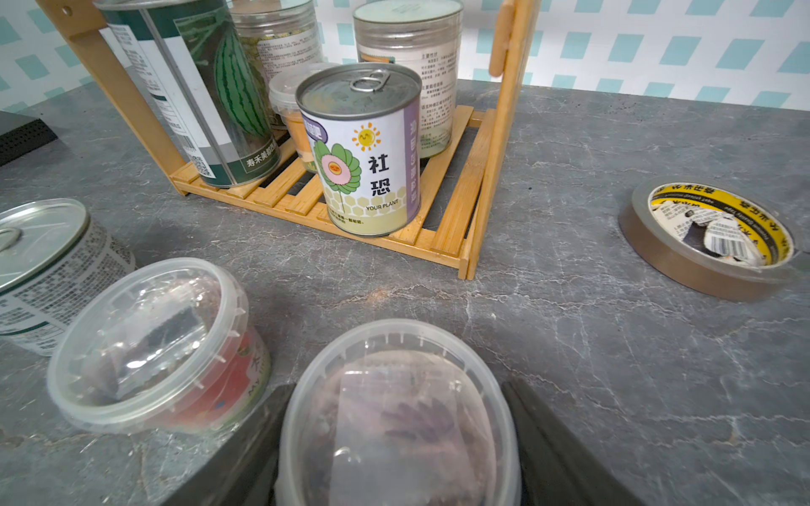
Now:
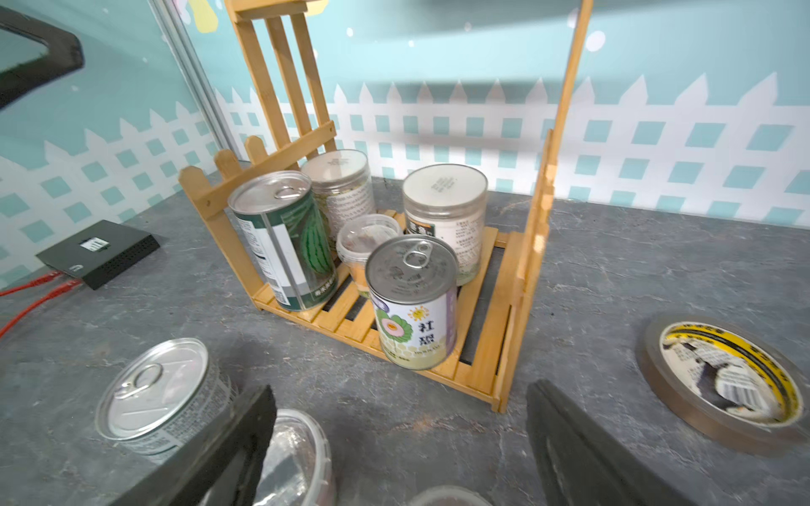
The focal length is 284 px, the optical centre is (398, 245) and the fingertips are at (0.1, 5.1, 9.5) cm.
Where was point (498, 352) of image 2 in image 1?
[468, 216]
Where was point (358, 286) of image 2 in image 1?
[304, 157]
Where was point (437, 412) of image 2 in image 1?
[396, 283]
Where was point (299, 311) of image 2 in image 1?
[229, 187]
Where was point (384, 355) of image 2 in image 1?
[333, 226]
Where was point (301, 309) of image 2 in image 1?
[231, 184]
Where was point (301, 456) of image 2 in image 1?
[204, 309]
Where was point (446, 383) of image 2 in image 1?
[406, 251]
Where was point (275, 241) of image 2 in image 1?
[174, 68]
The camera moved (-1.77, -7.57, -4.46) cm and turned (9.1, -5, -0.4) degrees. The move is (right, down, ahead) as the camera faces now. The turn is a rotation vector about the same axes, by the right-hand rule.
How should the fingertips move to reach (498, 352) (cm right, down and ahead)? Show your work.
Match in image 1: (468, 216)
Lens distortion: small, but non-square pixels can throw off triangulation
Depth by eye ≈ 25.5 cm
Right of the camera ≈ 9.0 cm
Down from the camera ≈ 9.0 cm
Offset = (right, down, depth) - fingertips = (9.0, 9.0, 25.5) - (0.1, 5.1, 9.5) = (8.9, 3.9, 16.0) cm
If I closed now, would that point be between the fingertips? no
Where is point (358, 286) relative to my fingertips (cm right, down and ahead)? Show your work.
Match in image 1: (304, 157)
Lens distortion: small, but non-square pixels can throw off triangulation
Depth by eye ≈ 31.2 cm
Right of the camera ≈ -4.5 cm
Down from the camera ≈ 4.2 cm
Offset = (right, down, depth) - fingertips = (-4.5, 4.2, 31.2) - (0.1, 5.1, 9.5) = (-4.6, -0.9, 21.7) cm
If I closed now, would that point be between the fingertips? no
